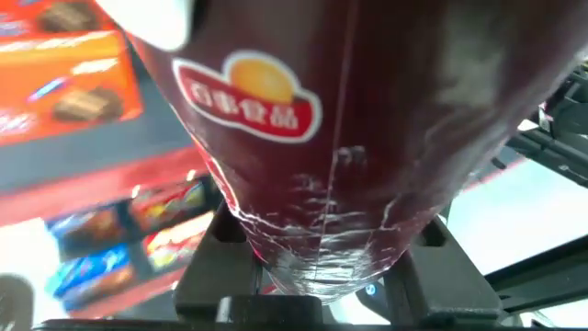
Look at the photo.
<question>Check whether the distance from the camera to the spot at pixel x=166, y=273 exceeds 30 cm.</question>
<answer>Yep</answer>
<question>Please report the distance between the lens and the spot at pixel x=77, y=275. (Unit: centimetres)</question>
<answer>52.5 cm</answer>
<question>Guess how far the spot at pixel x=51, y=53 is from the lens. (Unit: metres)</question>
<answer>0.287 m</answer>
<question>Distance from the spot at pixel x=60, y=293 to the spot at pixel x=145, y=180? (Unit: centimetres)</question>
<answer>33.7 cm</answer>
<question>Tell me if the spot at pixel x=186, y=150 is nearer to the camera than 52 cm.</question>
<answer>Yep</answer>
